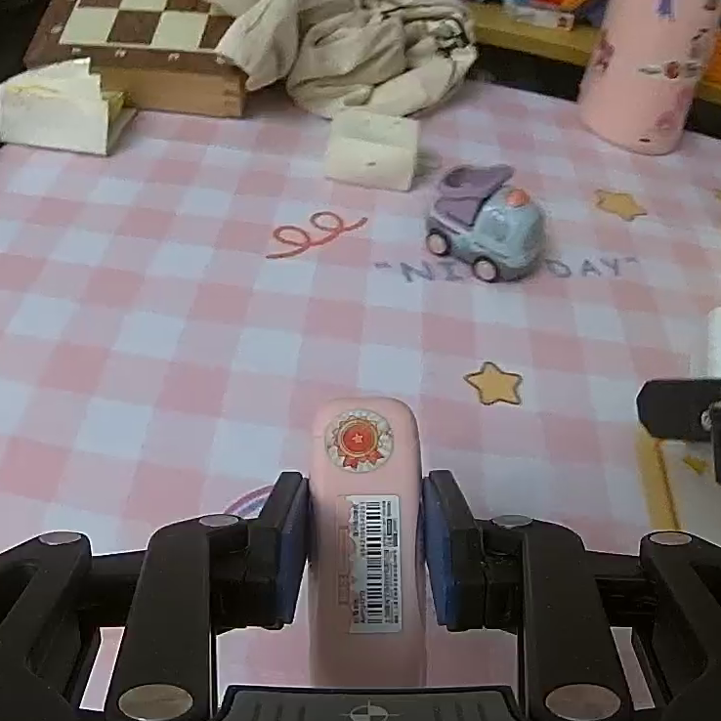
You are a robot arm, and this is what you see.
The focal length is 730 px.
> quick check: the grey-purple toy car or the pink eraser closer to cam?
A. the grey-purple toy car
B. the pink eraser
B.
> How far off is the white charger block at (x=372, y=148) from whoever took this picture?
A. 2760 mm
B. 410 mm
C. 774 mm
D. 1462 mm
B.
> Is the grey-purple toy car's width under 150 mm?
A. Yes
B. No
A.
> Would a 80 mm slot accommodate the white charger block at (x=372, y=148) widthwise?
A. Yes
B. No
A.
